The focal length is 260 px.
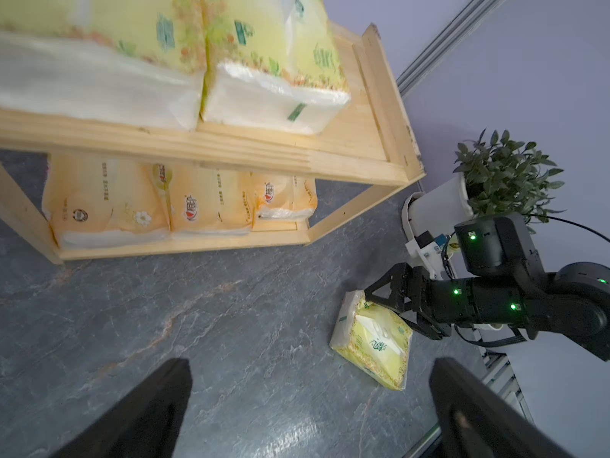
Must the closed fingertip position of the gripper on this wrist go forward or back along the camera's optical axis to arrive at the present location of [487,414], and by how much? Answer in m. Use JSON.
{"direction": "back", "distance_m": 0.030}

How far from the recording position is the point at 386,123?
0.26 metres

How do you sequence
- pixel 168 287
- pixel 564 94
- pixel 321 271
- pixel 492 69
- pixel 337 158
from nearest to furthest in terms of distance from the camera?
pixel 337 158 → pixel 168 287 → pixel 321 271 → pixel 564 94 → pixel 492 69

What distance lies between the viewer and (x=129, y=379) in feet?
0.88

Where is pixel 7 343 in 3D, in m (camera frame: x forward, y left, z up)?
(0.233, 0.269, -0.096)

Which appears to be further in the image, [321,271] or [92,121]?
[321,271]

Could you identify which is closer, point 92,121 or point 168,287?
point 92,121

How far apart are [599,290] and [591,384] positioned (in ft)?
1.61

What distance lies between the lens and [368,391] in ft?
1.31

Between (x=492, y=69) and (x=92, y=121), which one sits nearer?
(x=92, y=121)

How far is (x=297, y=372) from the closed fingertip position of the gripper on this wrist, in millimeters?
293

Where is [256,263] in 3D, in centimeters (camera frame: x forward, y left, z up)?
(37.4, 7.1, -4.6)

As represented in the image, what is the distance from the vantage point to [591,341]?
0.24 meters

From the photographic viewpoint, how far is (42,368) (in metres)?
0.24

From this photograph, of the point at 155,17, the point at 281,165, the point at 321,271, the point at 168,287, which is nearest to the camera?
the point at 155,17

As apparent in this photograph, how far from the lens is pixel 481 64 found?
1.965ft

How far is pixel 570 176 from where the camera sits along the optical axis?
1.642 ft

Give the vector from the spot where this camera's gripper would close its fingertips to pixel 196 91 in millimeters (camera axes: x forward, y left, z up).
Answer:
(29, 53, 112)

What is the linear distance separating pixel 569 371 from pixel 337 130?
715 mm

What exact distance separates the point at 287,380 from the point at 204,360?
0.11 m

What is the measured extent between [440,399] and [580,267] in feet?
0.89

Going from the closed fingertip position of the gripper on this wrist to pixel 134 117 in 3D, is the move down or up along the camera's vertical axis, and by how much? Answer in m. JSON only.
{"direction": "up", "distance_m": 0.101}

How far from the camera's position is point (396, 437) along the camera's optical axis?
40.1cm

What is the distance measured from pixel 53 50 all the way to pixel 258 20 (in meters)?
0.10

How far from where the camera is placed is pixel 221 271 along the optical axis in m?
0.35

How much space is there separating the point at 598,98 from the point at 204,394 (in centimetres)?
78.2

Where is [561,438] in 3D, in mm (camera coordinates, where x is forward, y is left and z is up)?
(563, -560, -428)
